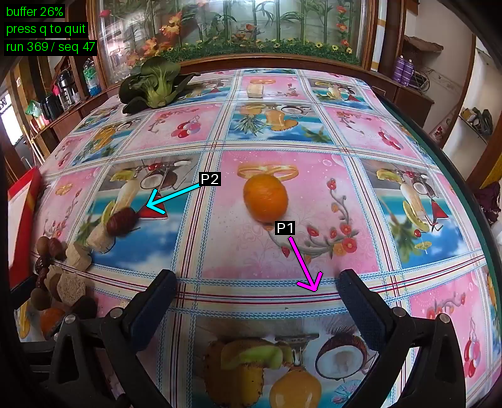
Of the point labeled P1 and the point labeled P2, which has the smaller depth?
The point labeled P1
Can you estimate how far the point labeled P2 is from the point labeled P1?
14.4 centimetres
